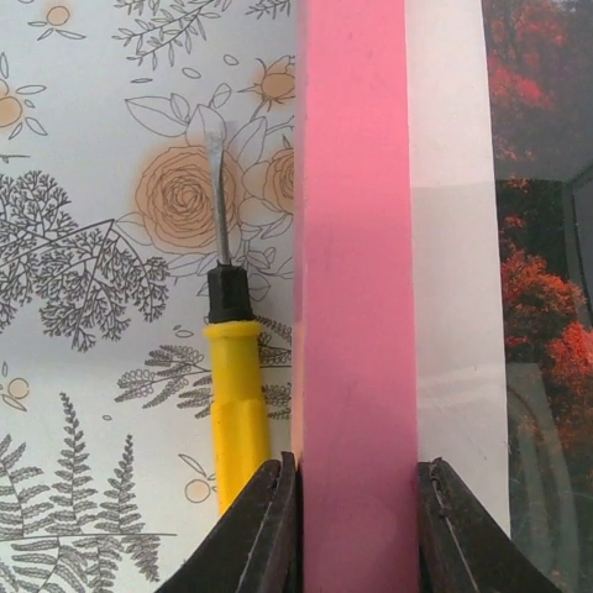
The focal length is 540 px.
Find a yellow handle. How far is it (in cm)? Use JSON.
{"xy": [240, 407], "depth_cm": 17.1}
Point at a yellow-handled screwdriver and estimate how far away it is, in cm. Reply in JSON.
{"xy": [232, 330], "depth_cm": 17.3}
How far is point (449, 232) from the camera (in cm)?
18.2
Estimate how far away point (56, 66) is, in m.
0.200
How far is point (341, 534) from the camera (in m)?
0.084
